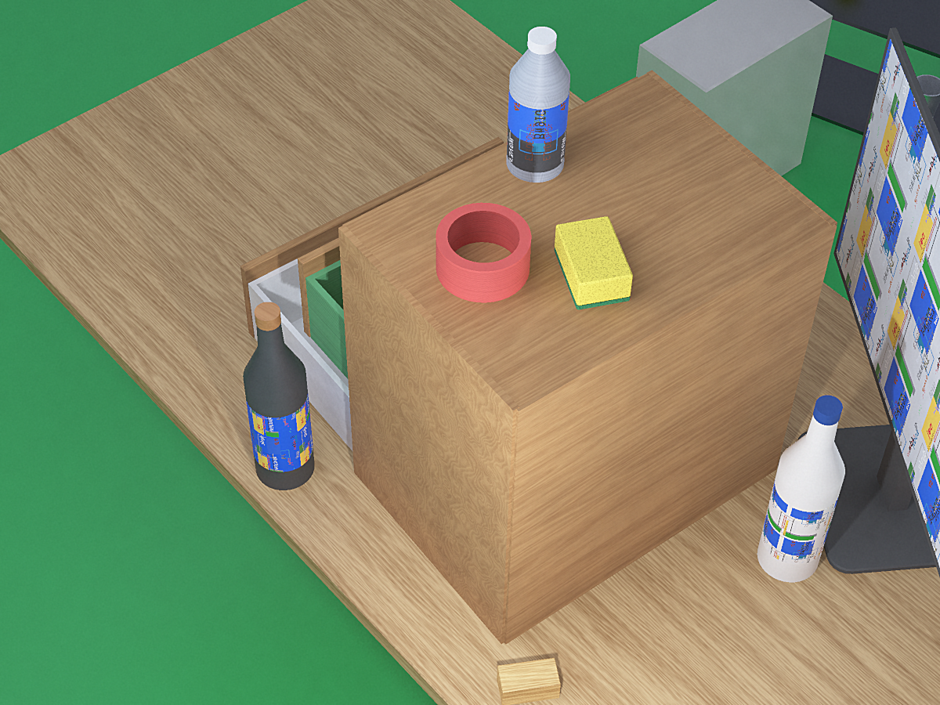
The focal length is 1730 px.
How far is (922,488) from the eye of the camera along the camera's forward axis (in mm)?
2022

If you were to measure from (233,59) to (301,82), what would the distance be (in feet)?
0.41

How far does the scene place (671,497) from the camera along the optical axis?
6.873 feet

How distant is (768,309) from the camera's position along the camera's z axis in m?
1.93

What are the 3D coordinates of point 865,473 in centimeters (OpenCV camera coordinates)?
(50.9, 15.5, 222.8)

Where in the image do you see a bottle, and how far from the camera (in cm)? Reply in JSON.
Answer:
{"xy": [278, 406], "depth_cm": 208.2}

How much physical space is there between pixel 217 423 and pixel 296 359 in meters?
0.25

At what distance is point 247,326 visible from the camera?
239.0 cm

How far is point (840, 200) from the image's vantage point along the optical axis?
12.247 ft

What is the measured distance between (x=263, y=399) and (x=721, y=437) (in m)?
0.55

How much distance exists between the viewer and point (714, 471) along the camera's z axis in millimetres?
2122

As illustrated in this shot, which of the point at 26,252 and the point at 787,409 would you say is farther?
the point at 26,252

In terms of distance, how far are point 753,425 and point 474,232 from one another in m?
0.47

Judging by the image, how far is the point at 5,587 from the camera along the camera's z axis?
3.08m

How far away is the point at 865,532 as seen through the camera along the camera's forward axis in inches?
85.41

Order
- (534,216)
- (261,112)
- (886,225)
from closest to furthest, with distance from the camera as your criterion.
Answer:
(534,216) → (886,225) → (261,112)

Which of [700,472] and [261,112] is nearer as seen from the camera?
[700,472]

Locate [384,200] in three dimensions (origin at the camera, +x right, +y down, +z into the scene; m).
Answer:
(-0.116, -0.206, 2.348)
